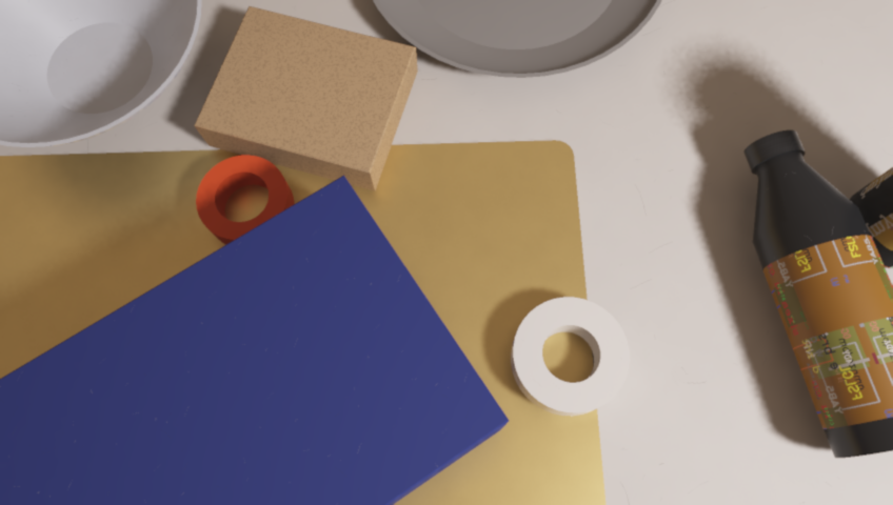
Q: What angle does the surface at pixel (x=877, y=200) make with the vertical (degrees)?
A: 0
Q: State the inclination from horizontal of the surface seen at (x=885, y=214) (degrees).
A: 90
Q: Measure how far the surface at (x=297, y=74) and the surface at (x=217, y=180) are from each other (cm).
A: 8.1
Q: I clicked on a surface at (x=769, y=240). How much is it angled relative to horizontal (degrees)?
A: 73
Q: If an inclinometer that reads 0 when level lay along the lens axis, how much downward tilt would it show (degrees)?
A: 72
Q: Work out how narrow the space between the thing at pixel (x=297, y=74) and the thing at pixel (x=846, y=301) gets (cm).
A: 20.7
